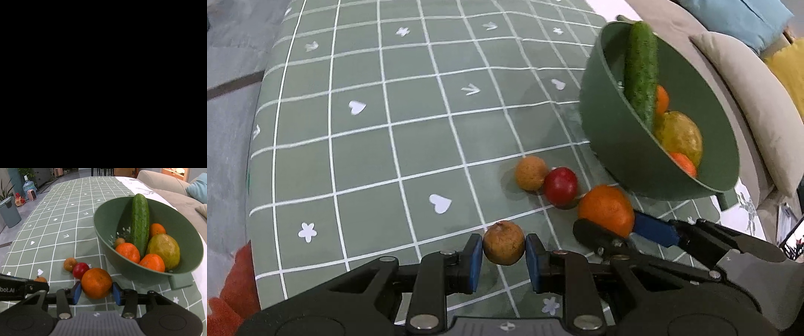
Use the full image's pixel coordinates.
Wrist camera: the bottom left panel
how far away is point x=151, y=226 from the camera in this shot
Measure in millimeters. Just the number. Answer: 220
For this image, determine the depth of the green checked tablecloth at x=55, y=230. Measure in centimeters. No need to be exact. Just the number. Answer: 27
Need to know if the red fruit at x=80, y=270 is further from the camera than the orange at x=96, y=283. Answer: yes
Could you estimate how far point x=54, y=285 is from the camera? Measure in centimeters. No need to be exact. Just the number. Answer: 17
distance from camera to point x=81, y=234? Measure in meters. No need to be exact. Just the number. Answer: 0.25
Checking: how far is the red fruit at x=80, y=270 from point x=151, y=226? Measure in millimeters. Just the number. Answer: 173
